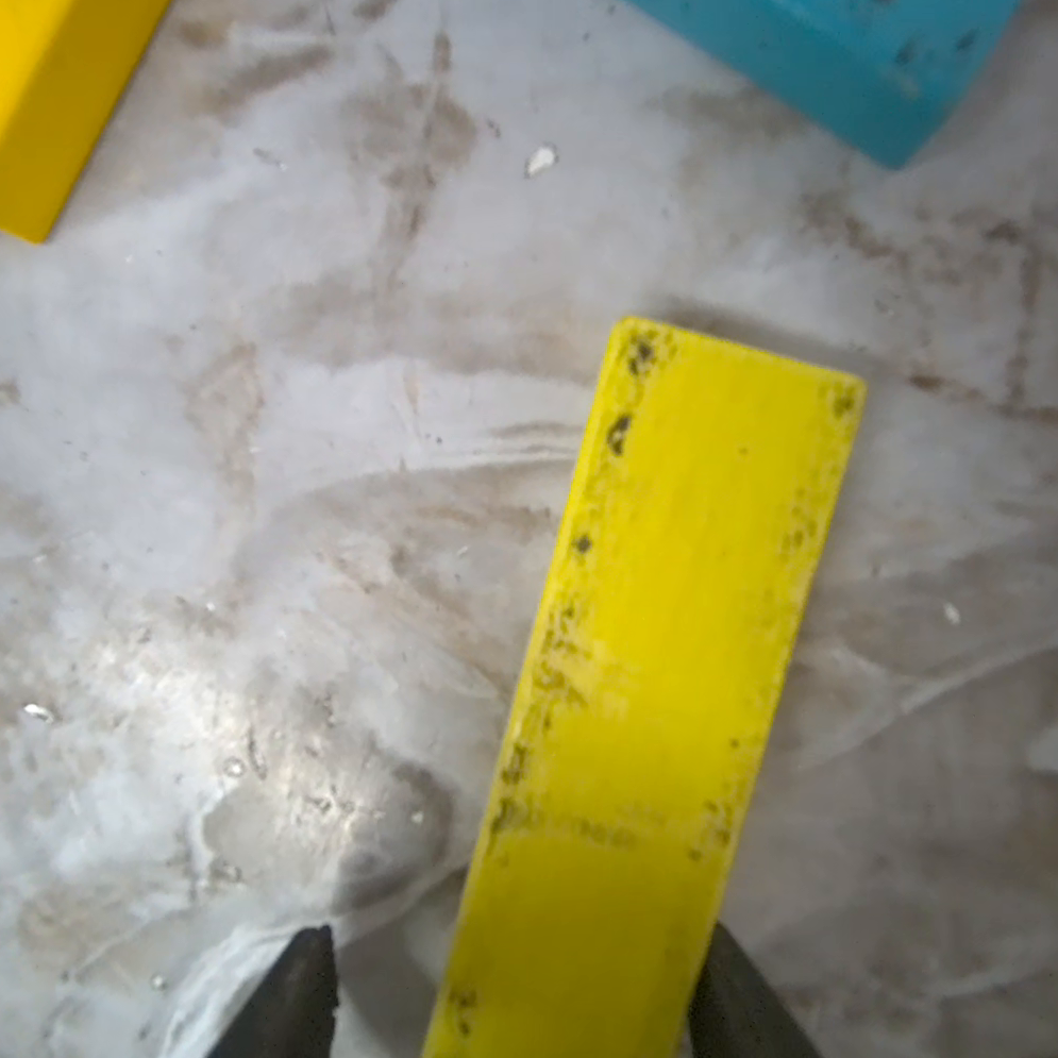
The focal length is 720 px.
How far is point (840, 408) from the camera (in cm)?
7.9
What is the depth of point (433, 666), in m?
0.10
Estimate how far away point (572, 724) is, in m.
0.08
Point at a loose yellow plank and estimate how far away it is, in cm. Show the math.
Position in the image: (656, 721)
Opposite edges: (513, 700), (758, 771)
Apparent size = sqrt((758 - 513)^2 + (771 - 700)^2) = 255 px
True size ≈ 2.9 cm
Depth = focal length * true size / apparent size = 720 * 2.9 / 255 = 8.2 cm
